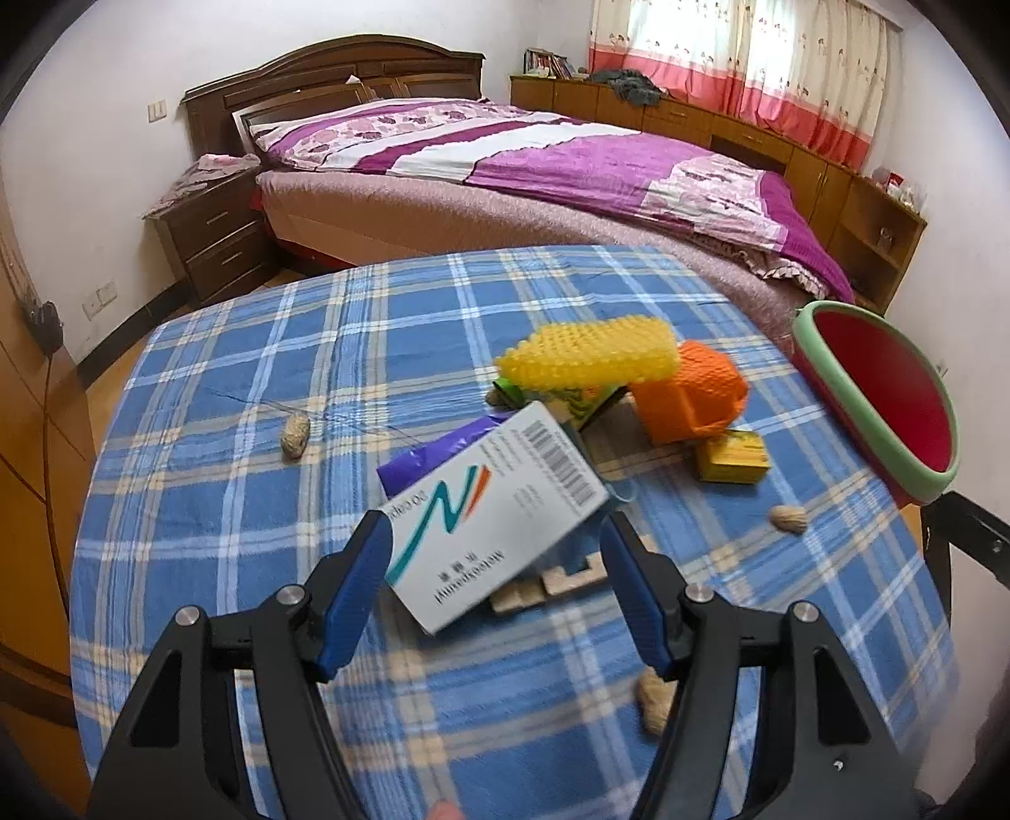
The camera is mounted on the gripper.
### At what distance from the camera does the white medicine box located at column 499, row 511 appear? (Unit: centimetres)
13.8 centimetres.

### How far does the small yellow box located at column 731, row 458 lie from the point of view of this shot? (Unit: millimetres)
178 millimetres.

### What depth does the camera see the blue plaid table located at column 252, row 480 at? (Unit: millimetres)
175 millimetres.

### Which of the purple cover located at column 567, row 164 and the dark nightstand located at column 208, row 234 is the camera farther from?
The dark nightstand.

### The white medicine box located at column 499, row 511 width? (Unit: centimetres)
4.9 centimetres.

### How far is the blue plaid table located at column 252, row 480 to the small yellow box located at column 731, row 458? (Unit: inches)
10.0 inches.

